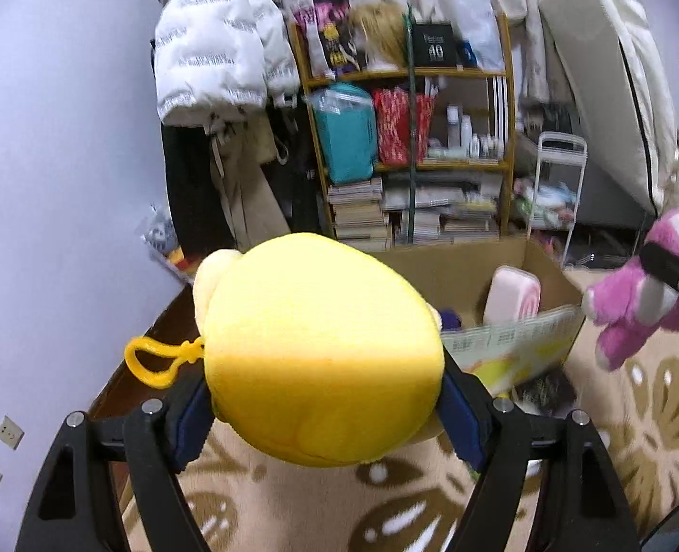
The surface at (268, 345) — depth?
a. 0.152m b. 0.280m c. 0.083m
c
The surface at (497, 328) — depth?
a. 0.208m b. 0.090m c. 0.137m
a
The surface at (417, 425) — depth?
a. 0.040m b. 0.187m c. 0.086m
c
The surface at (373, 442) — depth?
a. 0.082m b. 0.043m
a
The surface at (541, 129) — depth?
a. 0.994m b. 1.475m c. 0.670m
c
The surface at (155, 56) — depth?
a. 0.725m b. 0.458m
b
